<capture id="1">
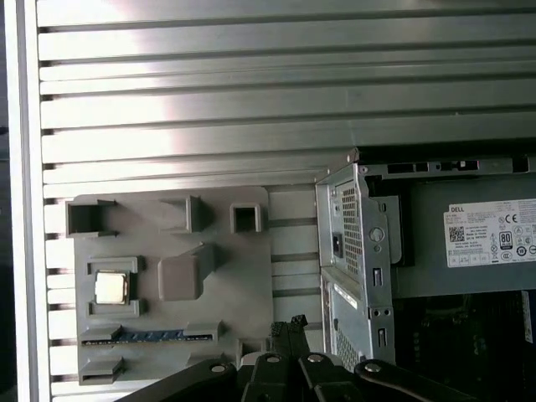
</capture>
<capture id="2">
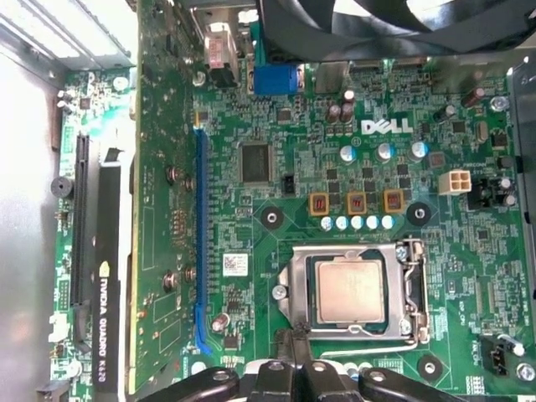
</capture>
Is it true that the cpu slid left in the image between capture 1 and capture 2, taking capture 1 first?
No

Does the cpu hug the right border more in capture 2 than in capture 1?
Yes

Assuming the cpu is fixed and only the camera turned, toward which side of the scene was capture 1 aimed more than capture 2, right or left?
Right

